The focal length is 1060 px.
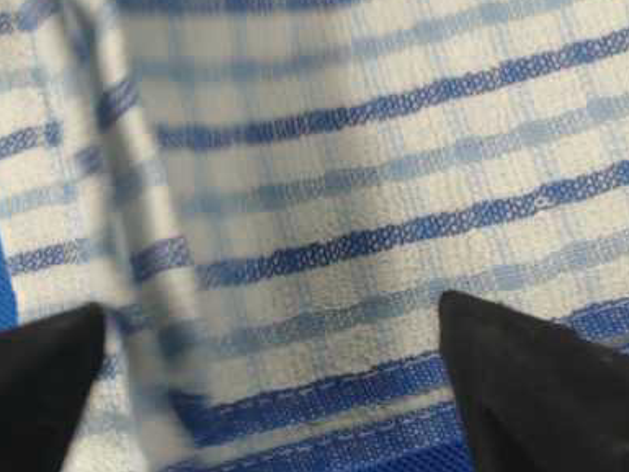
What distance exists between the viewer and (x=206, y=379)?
19.8 cm

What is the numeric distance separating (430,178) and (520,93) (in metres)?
0.024

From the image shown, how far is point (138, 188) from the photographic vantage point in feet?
0.694

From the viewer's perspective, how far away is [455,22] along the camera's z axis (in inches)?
8.40

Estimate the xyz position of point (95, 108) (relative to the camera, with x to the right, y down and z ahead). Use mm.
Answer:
(-45, -26, 217)

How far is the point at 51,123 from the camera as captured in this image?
0.218 metres

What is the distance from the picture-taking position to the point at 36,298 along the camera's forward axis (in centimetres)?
20.5

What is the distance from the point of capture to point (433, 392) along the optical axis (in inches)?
7.57

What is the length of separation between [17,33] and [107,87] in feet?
0.078

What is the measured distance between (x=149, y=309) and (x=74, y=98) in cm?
4.9

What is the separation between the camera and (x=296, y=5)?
0.720 feet

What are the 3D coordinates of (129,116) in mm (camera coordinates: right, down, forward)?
(-38, -24, 216)

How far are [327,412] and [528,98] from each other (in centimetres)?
7.1

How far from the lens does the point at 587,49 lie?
0.676ft

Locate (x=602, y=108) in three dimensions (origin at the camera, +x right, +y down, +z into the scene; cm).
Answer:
(5.4, -2.4, 20.2)

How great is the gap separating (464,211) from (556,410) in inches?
3.84

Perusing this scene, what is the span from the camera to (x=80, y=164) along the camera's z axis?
212 millimetres

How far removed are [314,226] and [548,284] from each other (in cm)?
4.5
